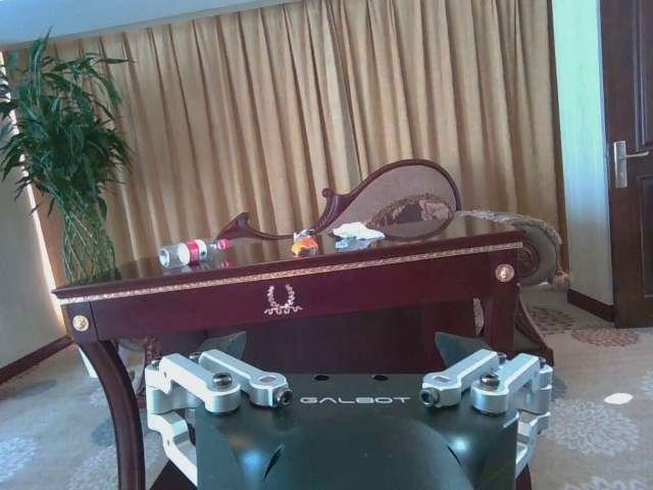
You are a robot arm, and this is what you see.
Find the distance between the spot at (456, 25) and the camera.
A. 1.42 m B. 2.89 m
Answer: B. 2.89 m
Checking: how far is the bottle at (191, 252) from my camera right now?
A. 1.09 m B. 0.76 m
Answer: A. 1.09 m
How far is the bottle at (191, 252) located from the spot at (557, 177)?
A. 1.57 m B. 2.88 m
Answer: B. 2.88 m
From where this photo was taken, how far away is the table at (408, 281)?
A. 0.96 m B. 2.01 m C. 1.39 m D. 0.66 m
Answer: A. 0.96 m
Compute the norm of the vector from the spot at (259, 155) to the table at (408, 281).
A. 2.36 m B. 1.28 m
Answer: A. 2.36 m
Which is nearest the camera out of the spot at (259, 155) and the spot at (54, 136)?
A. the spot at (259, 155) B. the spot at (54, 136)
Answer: B. the spot at (54, 136)
